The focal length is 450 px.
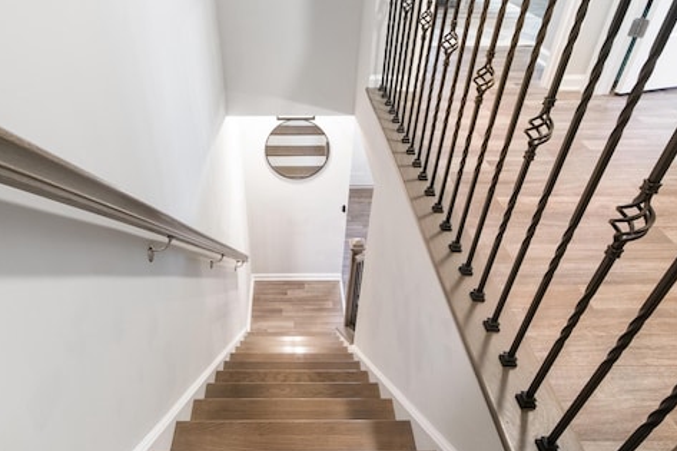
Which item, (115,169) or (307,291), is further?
(307,291)

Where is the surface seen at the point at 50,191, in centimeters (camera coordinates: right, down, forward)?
(-49, -6, 74)

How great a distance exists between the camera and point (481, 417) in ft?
3.97

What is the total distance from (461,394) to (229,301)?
2850 mm

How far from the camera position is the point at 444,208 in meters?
1.77

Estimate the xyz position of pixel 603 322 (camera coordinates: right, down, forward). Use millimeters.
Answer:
(744, 281, 1358)

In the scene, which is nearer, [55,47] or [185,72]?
[55,47]

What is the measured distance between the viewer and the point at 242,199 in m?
5.28

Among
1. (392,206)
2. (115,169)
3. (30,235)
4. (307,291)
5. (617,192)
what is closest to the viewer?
(30,235)

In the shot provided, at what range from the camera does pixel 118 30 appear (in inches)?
50.6

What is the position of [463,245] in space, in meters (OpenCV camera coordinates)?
(0.40, 0.07, 1.55)

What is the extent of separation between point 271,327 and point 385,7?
3.89 m

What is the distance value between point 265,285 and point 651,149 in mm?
4968

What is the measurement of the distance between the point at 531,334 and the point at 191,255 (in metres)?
1.60

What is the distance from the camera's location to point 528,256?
1593 millimetres

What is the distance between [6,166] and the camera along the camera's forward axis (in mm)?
592

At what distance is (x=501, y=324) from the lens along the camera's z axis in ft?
4.13

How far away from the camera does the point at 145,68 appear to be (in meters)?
1.54

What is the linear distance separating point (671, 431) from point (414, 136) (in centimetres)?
146

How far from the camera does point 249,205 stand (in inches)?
229

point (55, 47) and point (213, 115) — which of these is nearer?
point (55, 47)

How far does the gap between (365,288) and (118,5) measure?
95.6 inches

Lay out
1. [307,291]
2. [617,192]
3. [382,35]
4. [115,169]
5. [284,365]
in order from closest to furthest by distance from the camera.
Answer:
[115,169] < [617,192] < [382,35] < [284,365] < [307,291]
